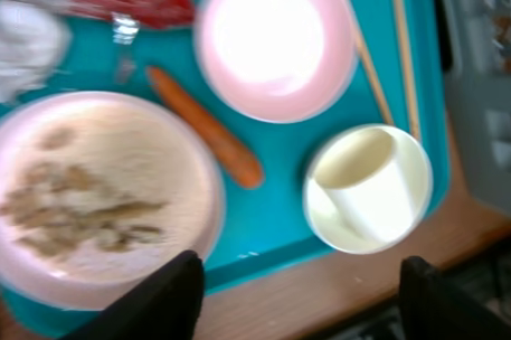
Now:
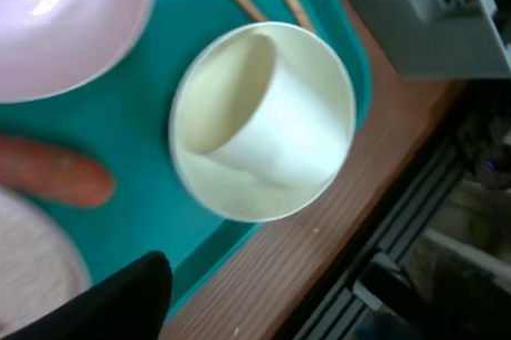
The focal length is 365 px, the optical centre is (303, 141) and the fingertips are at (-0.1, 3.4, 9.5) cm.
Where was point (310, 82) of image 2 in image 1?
[406, 175]
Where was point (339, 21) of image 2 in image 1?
[439, 142]
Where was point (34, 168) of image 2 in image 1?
[232, 152]
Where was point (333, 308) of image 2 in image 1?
out of view
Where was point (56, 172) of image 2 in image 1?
[240, 160]
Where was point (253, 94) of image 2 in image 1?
[369, 168]
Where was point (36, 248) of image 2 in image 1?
[202, 196]
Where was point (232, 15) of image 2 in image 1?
[373, 114]
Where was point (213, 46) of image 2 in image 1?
[354, 128]
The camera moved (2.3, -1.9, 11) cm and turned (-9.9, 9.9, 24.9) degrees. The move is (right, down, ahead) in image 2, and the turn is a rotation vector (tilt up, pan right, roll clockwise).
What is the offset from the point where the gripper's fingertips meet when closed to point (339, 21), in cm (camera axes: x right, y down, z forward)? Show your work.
In image 1: (439, 142)
Lens distortion: small
Without the rotation = (439, 142) rotated by (9.9, -9.9, -24.9) degrees = (350, 38)
Disparity in y = 38 - 21 = 17 px
Pixels from centre = 38 - 141 = -103 px
Depth = (focal length * move down - pixels from centre * move ahead) / disparity = (365 * (-1.9) - (-103) * 11) / 17 = (-693.5 - (-1133)) / 17 = 439.5 / 17 = 25.9 cm
Right of the camera = (x - centre x) * depth / focal length = (339 - 303) * 25.9 / 365 = 2.6 cm
Down from the camera = (y - centre y) * depth / focal length = (21 - 141) * 25.9 / 365 = -8.5 cm
From the fingertips = (right, down, depth) - fingertips = (2.6, -8.5, 25.9) - (-0.1, 3.4, 9.5) = (2.7, -11.9, 16.4) cm
Between the fingers? no
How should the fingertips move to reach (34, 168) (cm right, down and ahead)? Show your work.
In image 1: (232, 152)
Lens distortion: small
Without the rotation = (232, 152) rotated by (9.9, -9.9, -24.9) degrees = (163, 134)
Disparity in x = 163 - 34 = 129 px
Pixels from centre = 163 - 303 = -140 px
Depth = (focal length * move right - pixels from centre * move ahead) / disparity = (365 * 2.3 - (-140) * 11) / 129 = (839.5 - (-1540)) / 129 = 2379.5 / 129 = 18.4 cm
Right of the camera ≈ -13.8 cm
Down from the camera ≈ 1.4 cm
From the fingertips = (right, down, depth) - fingertips = (-13.8, 1.4, 18.4) - (-0.1, 3.4, 9.5) = (-13.7, -2.0, 8.9) cm
Between the fingers? no
